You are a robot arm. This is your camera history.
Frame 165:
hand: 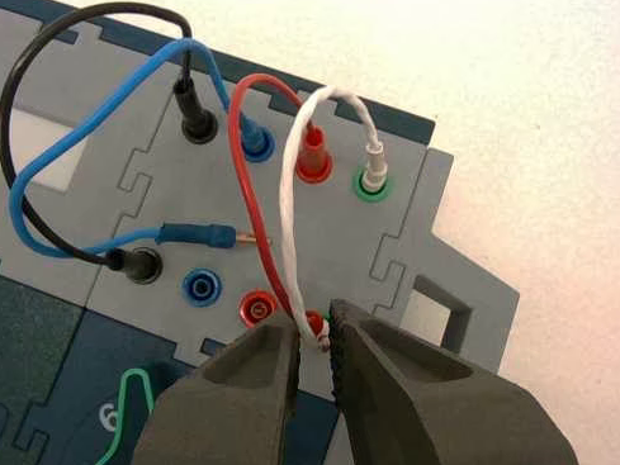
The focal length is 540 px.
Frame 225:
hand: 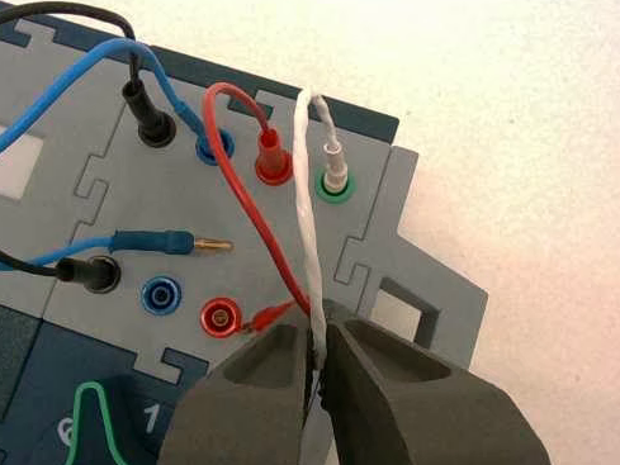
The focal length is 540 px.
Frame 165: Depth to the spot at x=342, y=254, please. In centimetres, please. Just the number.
19.5

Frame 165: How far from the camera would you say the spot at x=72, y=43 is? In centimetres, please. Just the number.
20.7

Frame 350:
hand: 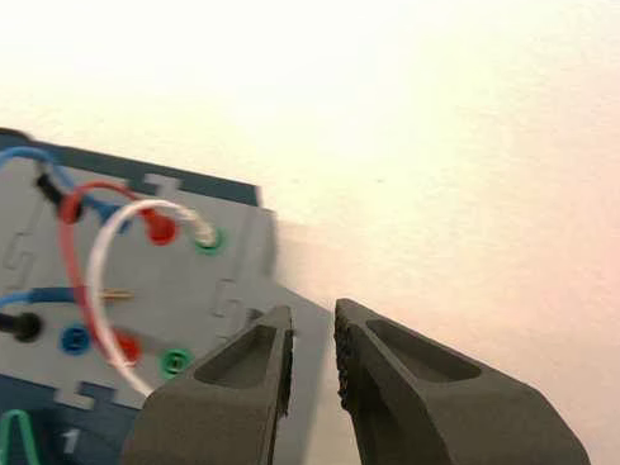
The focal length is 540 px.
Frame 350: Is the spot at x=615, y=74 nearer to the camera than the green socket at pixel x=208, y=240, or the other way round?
green socket at pixel x=208, y=240

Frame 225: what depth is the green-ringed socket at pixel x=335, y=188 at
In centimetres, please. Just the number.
18.6

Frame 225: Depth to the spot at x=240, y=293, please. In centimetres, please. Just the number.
18.7

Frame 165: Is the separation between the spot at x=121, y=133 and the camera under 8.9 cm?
nope

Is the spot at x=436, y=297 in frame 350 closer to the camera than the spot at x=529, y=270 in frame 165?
nope

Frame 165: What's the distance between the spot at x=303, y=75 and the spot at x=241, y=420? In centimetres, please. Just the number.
25.0

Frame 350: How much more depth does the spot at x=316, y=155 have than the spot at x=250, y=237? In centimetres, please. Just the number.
10.7

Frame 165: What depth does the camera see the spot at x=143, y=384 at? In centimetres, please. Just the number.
17.2

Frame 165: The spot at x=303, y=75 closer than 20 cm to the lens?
nope

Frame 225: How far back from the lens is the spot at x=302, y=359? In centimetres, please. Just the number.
9.9

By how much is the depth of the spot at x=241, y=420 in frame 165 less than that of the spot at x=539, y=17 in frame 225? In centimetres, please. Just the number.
22.3

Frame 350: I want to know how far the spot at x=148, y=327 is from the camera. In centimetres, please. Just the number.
23.3

